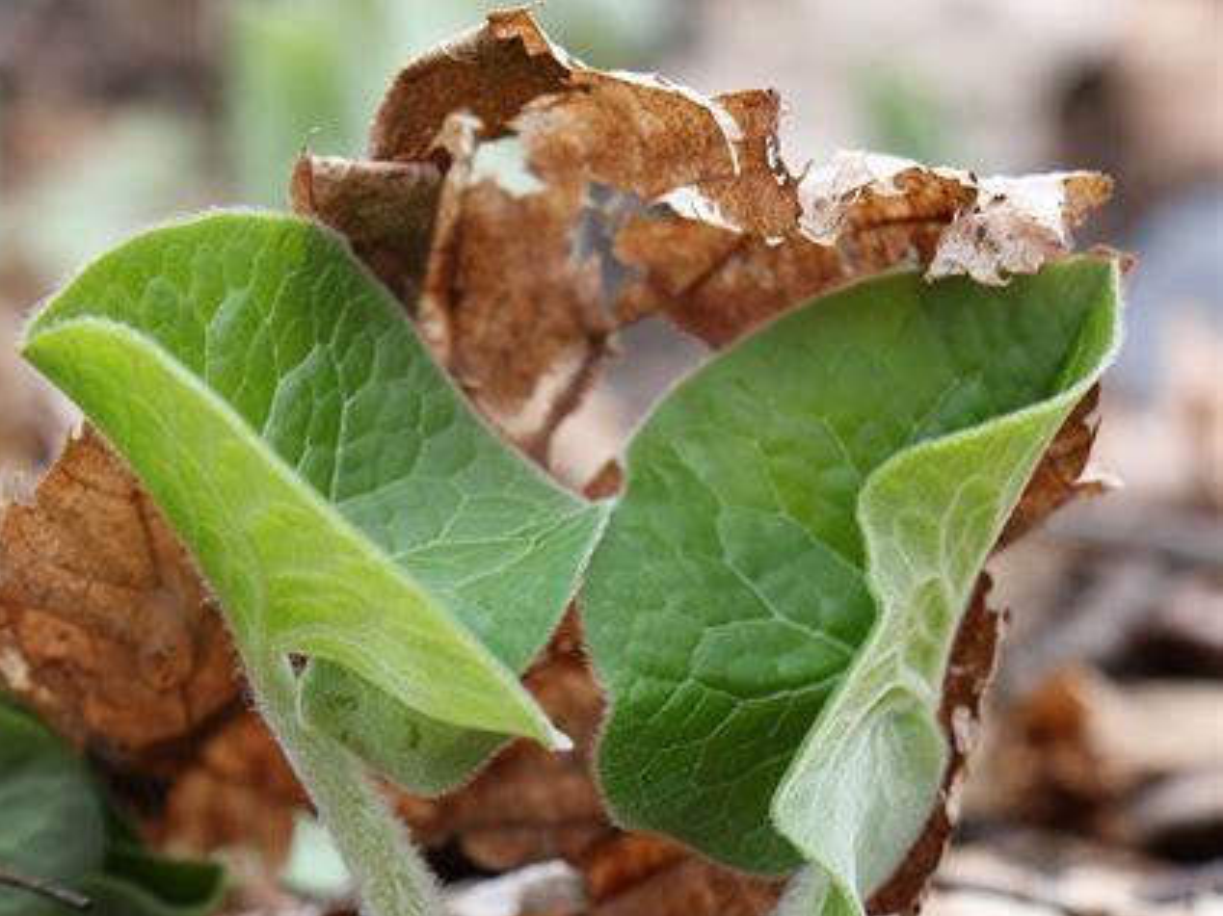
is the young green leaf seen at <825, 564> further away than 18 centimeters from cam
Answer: yes
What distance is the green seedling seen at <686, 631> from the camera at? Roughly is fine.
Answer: roughly 24 centimeters
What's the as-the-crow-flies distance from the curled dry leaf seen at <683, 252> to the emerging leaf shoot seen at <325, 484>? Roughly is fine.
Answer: roughly 4 centimeters
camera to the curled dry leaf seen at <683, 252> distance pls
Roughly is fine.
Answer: roughly 26 centimeters
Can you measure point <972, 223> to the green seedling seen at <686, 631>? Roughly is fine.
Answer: roughly 3 centimeters
